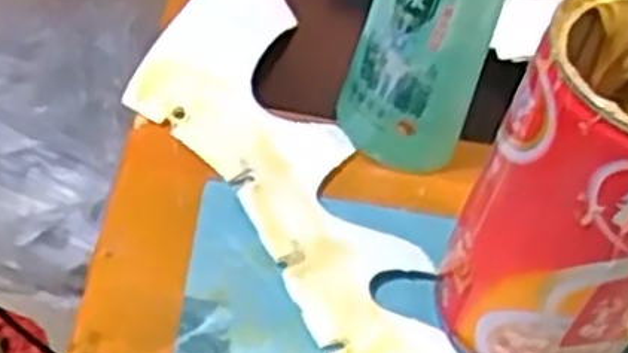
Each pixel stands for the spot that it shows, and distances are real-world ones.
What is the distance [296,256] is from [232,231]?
25mm

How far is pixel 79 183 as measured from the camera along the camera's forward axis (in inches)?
45.51

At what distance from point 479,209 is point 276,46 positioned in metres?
0.138

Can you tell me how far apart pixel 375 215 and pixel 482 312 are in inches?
2.51

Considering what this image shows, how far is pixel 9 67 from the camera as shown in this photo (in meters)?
1.150

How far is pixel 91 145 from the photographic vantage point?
1.139m

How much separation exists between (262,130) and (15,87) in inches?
32.63

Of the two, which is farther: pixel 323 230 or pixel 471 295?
pixel 323 230

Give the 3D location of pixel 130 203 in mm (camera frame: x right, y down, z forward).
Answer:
(-67, 10, 371)

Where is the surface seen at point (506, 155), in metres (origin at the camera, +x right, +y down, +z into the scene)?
(0.055, -0.006, 0.299)

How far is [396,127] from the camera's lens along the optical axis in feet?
1.260

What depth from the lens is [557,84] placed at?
26.8 centimetres

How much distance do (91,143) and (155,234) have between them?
0.806 m

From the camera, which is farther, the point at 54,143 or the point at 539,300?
the point at 54,143

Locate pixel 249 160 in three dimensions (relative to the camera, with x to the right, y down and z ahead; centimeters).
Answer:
(-2.4, -0.6, 37.9)

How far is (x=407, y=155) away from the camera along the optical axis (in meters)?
0.394

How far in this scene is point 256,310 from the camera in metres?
0.345

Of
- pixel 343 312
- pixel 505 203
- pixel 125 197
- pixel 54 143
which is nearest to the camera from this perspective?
pixel 505 203

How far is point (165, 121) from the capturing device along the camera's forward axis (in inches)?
15.37

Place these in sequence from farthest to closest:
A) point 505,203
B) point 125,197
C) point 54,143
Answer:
point 54,143, point 125,197, point 505,203

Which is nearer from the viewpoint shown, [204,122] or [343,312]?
[343,312]

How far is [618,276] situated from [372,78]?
0.123 meters

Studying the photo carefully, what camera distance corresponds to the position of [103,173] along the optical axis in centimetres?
114.8
